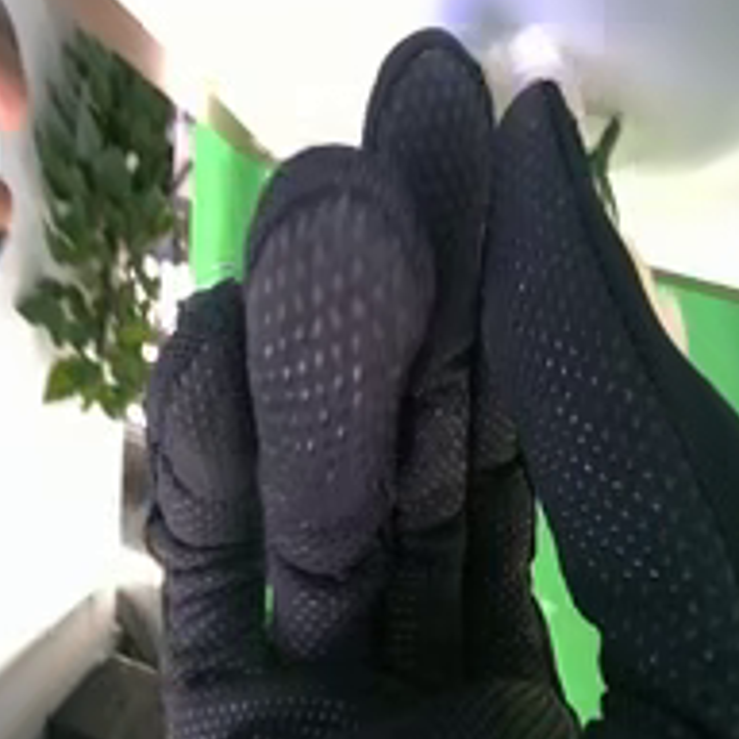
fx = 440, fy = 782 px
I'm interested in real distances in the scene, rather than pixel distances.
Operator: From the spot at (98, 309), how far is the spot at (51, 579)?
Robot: 1.11m
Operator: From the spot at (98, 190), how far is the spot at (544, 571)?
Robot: 2.46m
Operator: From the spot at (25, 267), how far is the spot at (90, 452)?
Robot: 1.00m
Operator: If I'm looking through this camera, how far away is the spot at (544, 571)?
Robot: 1.00m
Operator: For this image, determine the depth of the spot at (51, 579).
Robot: 2.82m
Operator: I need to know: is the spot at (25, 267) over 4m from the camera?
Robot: no
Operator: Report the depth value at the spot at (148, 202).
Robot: 2.49m
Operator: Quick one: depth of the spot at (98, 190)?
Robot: 2.35m
